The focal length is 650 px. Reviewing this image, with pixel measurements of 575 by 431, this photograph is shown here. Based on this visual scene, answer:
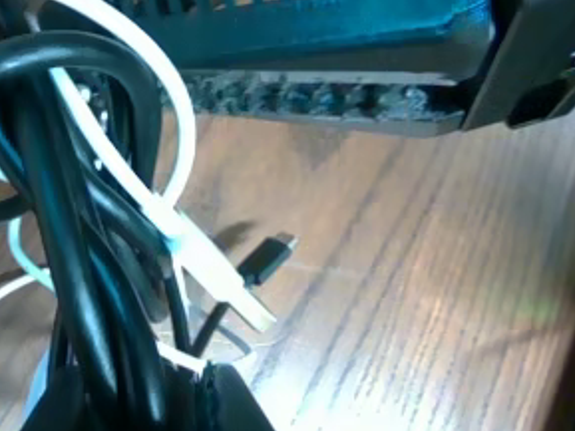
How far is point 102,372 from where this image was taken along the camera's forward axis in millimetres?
78

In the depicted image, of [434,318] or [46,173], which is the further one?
[434,318]

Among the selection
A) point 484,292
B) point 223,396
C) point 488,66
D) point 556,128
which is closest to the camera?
point 223,396

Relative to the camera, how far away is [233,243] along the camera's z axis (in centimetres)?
27.3

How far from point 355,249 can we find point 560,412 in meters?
0.127

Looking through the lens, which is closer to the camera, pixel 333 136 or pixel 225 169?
pixel 225 169

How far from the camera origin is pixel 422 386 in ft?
0.997

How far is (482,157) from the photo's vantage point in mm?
344

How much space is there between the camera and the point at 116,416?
0.078 m

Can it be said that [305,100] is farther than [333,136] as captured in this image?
No

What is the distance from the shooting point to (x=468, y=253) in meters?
0.329

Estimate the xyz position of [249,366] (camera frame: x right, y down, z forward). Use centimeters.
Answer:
(-1.6, 6.1, 26.7)

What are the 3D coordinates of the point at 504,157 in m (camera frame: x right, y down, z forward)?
(0.106, -0.030, 0.351)

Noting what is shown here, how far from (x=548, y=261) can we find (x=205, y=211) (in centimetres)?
18.1

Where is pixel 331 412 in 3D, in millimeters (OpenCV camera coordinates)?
(16, 81, 281)

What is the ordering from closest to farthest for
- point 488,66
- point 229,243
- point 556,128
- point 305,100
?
point 488,66 < point 305,100 < point 229,243 < point 556,128

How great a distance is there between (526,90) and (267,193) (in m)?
0.170

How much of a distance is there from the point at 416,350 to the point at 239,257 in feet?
0.302

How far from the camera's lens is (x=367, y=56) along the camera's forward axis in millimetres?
101

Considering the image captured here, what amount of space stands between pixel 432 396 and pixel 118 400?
0.247m

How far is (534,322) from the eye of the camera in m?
0.340

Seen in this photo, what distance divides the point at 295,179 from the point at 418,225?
65 millimetres

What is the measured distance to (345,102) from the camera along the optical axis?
5.24 inches
